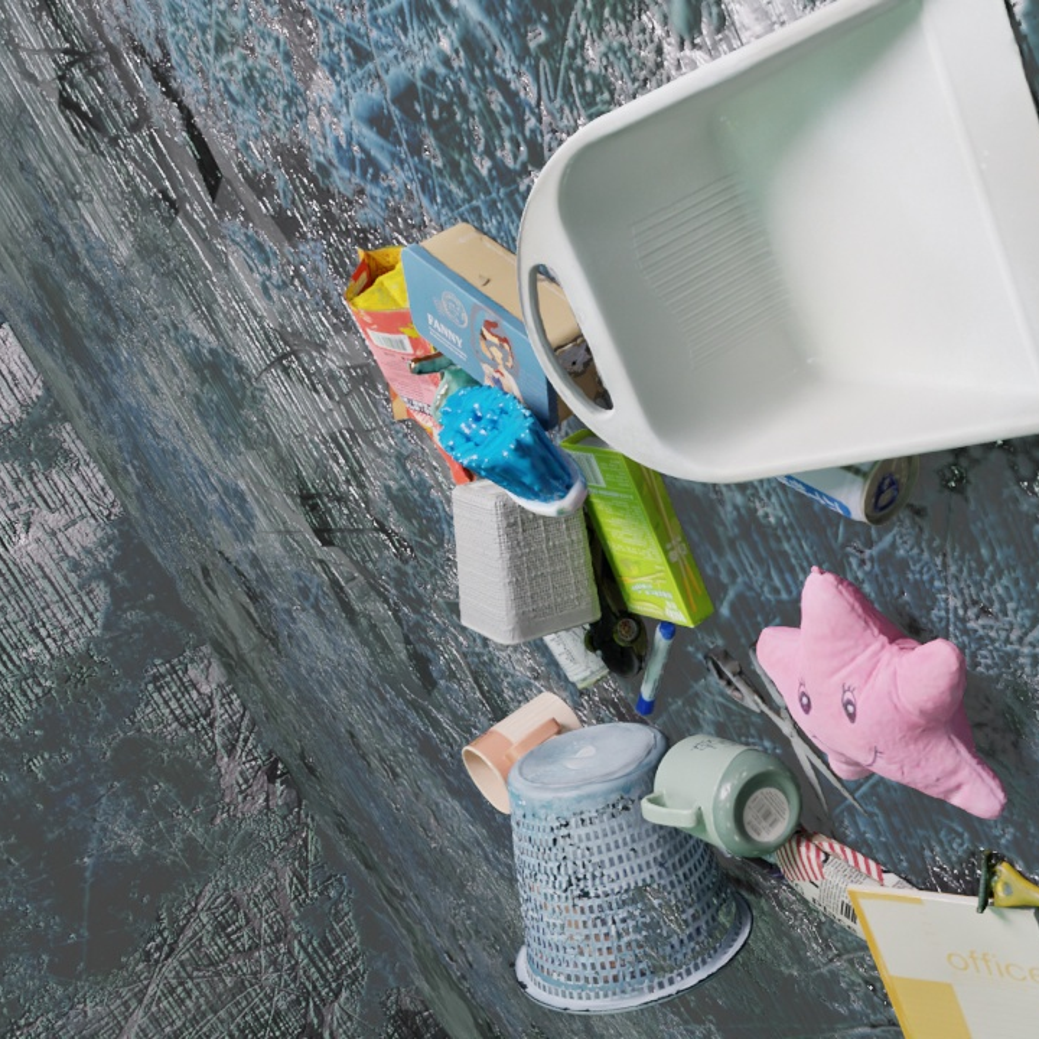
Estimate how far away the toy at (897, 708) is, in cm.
84.1
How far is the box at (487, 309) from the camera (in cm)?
97.4
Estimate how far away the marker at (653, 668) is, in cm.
113.3
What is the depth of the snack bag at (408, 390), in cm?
114.3
